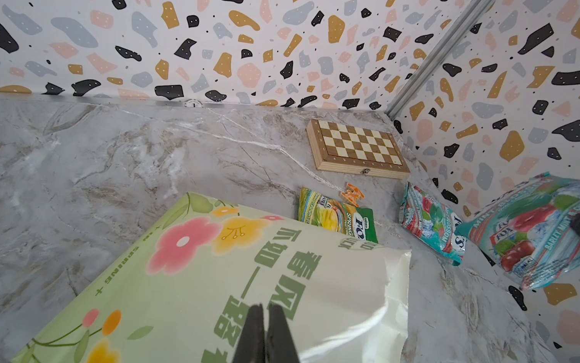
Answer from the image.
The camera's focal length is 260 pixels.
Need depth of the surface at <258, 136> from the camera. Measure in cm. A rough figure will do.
Its depth is about 56 centimeters.
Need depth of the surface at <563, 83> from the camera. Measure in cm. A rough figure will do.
Its depth is about 56 centimeters.
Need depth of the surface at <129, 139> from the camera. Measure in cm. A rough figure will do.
Its depth is about 44 centimeters.
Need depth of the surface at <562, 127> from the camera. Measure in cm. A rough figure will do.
Its depth is about 56 centimeters.
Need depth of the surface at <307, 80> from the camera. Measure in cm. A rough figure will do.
Its depth is about 65 centimeters.
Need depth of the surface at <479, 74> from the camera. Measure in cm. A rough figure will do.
Its depth is about 66 centimeters.
